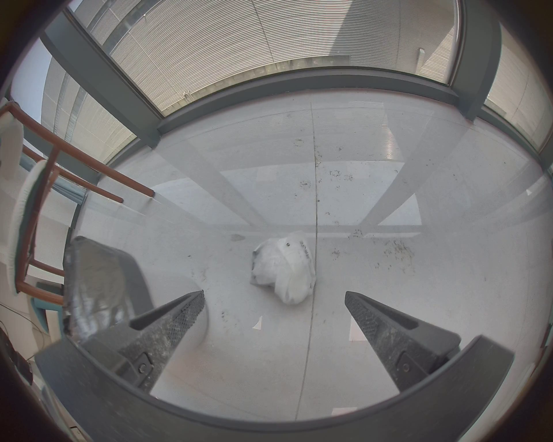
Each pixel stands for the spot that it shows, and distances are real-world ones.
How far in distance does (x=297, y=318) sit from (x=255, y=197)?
259 millimetres

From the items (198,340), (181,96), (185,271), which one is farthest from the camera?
(181,96)

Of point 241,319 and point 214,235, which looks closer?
point 241,319

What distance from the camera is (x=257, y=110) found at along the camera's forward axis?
456 mm

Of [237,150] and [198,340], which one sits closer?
[198,340]

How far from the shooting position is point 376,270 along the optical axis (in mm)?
220

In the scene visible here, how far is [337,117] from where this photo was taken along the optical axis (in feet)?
1.152

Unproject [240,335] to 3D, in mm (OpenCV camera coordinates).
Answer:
(-68, 222, 243)

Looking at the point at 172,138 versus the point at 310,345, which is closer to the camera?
the point at 310,345

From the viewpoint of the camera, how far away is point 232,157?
0.400 meters

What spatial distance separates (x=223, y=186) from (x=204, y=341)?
0.375 metres

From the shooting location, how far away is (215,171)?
15.81 inches

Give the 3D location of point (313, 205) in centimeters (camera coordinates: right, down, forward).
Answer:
(7.4, -3.2, 29.0)

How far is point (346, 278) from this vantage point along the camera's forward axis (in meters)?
0.231

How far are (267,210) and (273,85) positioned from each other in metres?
0.487

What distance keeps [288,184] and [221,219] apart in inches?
6.77

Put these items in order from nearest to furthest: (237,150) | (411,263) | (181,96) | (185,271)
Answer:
(411,263), (185,271), (237,150), (181,96)

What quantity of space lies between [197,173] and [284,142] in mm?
279

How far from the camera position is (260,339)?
0.763ft

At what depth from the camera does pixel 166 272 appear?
0.338 m

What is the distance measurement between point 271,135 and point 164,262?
1.544ft

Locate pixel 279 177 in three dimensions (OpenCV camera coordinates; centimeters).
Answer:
(0.8, -10.1, 33.3)

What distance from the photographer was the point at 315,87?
0.414 metres
